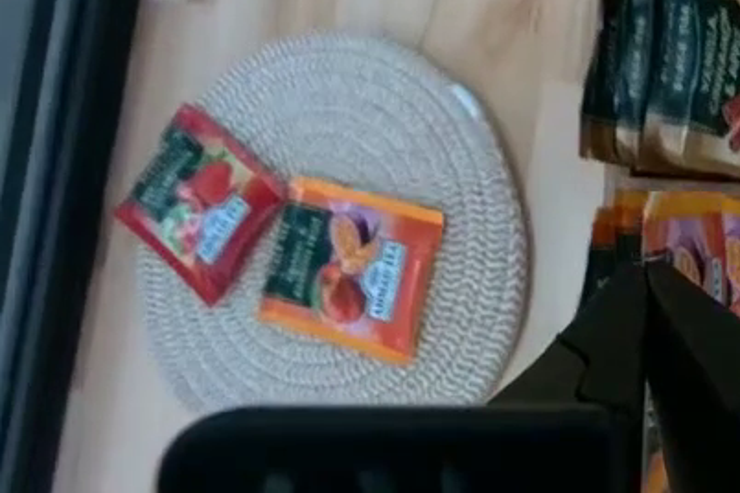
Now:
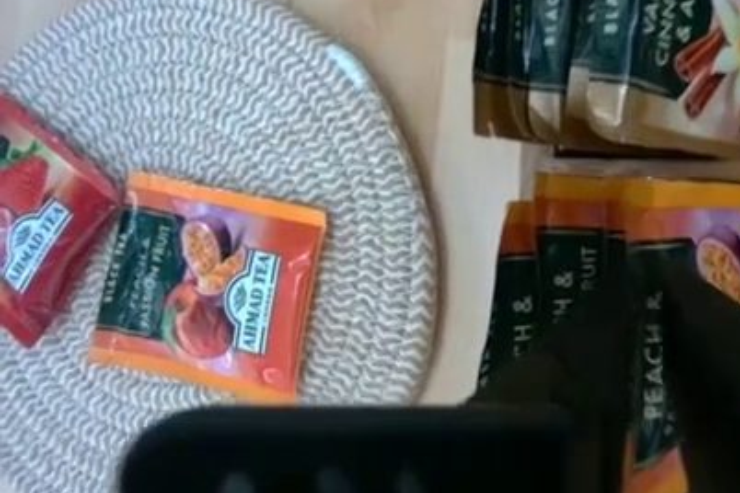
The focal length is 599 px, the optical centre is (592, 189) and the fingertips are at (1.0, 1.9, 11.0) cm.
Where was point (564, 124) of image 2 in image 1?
[641, 152]
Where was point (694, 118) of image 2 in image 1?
[736, 152]
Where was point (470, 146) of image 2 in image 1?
[557, 165]
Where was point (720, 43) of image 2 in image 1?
out of view
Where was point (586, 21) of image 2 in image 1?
[659, 79]
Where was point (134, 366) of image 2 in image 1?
[286, 327]
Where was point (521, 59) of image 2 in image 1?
[612, 105]
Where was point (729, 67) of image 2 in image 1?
out of view
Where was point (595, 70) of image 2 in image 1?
[665, 116]
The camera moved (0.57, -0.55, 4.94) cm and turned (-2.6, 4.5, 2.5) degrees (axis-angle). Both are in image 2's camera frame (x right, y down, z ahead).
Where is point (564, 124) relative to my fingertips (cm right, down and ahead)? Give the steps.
Match in image 1: (641, 152)
Lens distortion: small
With the camera's turn undone = (641, 152) rotated by (2.6, -4.5, -2.5) degrees = (592, 124)
Shift in x = 592 - 564 = 28 px
Pixels from centre = 592 - 592 = 0 px
Depth = (focal length * move right - pixels from centre * move ahead) / shift = (599 * 0.57 - 0 * 4.94) / 28 = (341.43 - 0) / 28 = 341.43 / 28 = 12.2 cm
Right of the camera = (x - centre x) * depth / focal length = (564 - 592) * 12.2 / 599 = -0.6 cm
Down from the camera = (y - centre y) * depth / focal length = (124 - 189) * 12.2 / 599 = -1.3 cm
Offset = (right, down, depth) - fingertips = (-0.6, -1.3, 12.2) - (1.0, 1.9, 11.0) = (-1.6, -3.2, 1.2) cm
Would the fingertips close on that exact spot? no
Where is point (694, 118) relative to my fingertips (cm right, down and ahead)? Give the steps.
Match in image 1: (736, 152)
Lens distortion: small
With the camera's turn undone = (736, 152) rotated by (2.6, -4.5, -2.5) degrees = (685, 120)
Shift in x = 685 - 694 = -9 px, too small to triangulate
Depth ≈ 13.0 cm
Right of the camera = (x - centre x) * depth / focal length = (694 - 592) * 13.0 / 599 = 2.2 cm
Down from the camera = (y - centre y) * depth / focal length = (118 - 189) * 13.0 / 599 = -1.5 cm
Offset = (right, down, depth) - fingertips = (2.2, -1.5, 13.0) - (1.0, 1.9, 11.0) = (1.2, -3.4, 2.0) cm
Would the fingertips close on that exact spot? no
